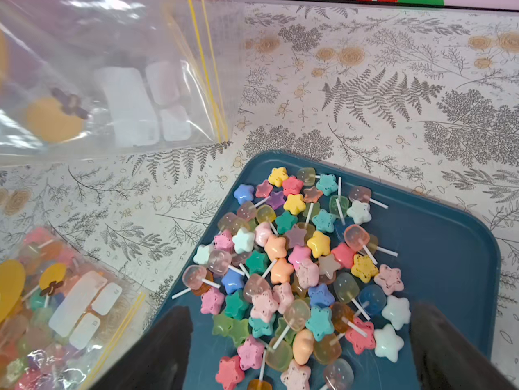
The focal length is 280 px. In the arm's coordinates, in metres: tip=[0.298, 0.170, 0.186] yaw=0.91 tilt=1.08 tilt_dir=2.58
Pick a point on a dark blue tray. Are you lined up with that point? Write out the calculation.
Dark blue tray: pixel (447, 246)
Spot straight below the gripper: (334, 352)
Gap right in the image ~ 0.110 m
Gap up in the image ~ 0.080 m
Image right, in the arm's axes = (cos(yaw), sin(yaw)) = (cos(0.91), sin(0.91)) = (0.614, 0.790)
Image up, in the arm's axes = (-sin(yaw), cos(yaw)) = (-0.790, 0.614)
Move = gap right * image right + gap up * image up = 0.110 * (0.614, 0.790) + 0.080 * (-0.790, 0.614) = (0.004, 0.136) m
Goal = tip + move = (0.298, 0.170) + (0.004, 0.136) = (0.302, 0.306) m
Length of the move = sqrt(0.004**2 + 0.136**2) = 0.136 m
Lined up (within 0.02 m)? 0.136 >= 0.02, so no
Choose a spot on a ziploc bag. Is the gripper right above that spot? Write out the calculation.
Ziploc bag: pixel (29, 339)
Spot straight below the gripper: (334, 352)
Gap right in the image ~ -0.305 m
Gap up in the image ~ 0.009 m
Image right, in the arm's axes = (cos(yaw), sin(yaw)) = (cos(0.91), sin(0.91)) = (0.614, 0.790)
Image up, in the arm's axes = (-sin(yaw), cos(yaw)) = (-0.790, 0.614)
Move = gap right * image right + gap up * image up = -0.305 * (0.614, 0.790) + 0.009 * (-0.790, 0.614) = (-0.194, -0.235) m
Goal = tip + move = (0.298, 0.170) + (-0.194, -0.235) = (0.104, -0.065) m
Length of the move = sqrt((-0.194)**2 + (-0.235)**2) = 0.305 m
Lined up (within 0.02 m)? 0.305 >= 0.02, so no
